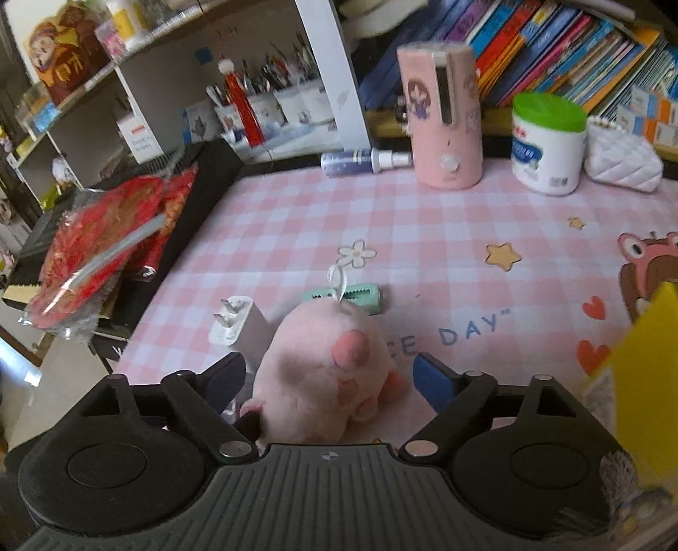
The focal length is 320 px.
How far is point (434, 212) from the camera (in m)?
0.325
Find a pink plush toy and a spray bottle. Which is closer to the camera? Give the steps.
Pink plush toy: pixel (331, 373), depth ≈ 16.7 cm
Spray bottle: pixel (364, 161), depth ≈ 39.1 cm
Comparison: 16.7 < 39.1
Closer: pink plush toy
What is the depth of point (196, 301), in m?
0.336
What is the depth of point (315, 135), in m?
0.550
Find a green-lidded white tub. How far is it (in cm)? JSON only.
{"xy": [546, 143], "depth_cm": 25.2}
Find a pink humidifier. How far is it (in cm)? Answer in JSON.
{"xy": [445, 114], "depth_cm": 27.3}
